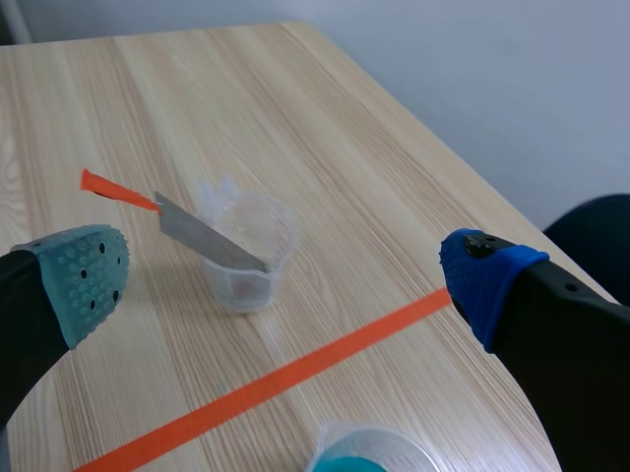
1. At what distance from the camera does pixel (452, 369) appear?
37.1 centimetres.
2. Depth order question: does pixel (590, 34) come after pixel (281, 360) going away from the camera? Answer yes or no.
Yes.
3. From the camera's point of view, is pixel (568, 189) or pixel (466, 48) farther away?
Pixel (568, 189).
4. How far does pixel (460, 411) lie from the point of view of this shot?
34.6 centimetres.
